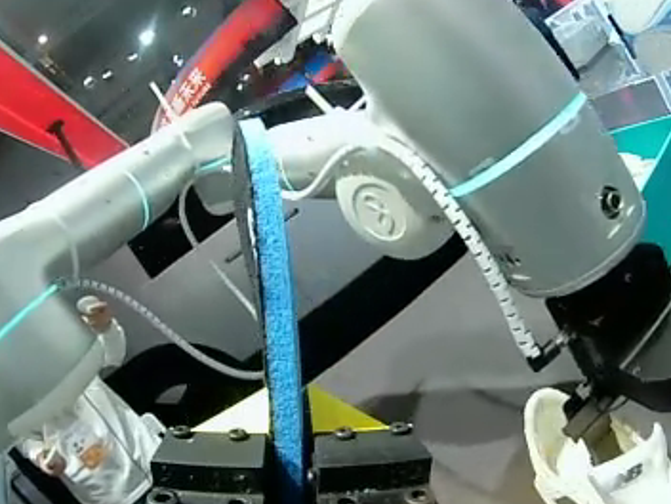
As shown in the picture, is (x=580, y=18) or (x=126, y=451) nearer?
(x=126, y=451)

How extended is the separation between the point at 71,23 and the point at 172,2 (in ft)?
5.16

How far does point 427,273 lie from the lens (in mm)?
2851

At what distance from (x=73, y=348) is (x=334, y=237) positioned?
2416 mm

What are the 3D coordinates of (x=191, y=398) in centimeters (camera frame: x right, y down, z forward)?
(-94.4, 98.8, 246.3)

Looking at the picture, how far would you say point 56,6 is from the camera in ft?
11.53

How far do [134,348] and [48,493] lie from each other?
64.68 inches

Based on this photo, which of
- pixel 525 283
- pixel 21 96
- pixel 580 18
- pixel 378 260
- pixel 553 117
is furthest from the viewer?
pixel 580 18

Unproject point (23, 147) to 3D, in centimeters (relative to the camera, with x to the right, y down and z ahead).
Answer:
(-473.6, -160.1, 469.9)

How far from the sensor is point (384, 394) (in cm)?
72.9

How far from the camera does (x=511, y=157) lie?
16.4cm

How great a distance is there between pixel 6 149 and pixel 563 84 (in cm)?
694.7

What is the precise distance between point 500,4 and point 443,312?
769 millimetres

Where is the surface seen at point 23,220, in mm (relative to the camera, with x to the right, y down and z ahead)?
(-309, -30, 315)

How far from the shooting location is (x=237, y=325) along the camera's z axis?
2.61 meters

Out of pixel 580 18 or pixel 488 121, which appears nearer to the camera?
pixel 488 121

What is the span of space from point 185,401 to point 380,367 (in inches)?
82.25

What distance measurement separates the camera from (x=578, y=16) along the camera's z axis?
5.00m

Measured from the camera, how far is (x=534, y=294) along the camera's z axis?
197 millimetres

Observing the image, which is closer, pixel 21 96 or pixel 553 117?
pixel 553 117

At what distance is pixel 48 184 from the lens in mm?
4957

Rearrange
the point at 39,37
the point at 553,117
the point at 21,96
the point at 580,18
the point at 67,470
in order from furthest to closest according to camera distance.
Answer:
the point at 580,18 → the point at 21,96 → the point at 39,37 → the point at 67,470 → the point at 553,117

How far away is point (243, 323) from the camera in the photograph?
2622 mm
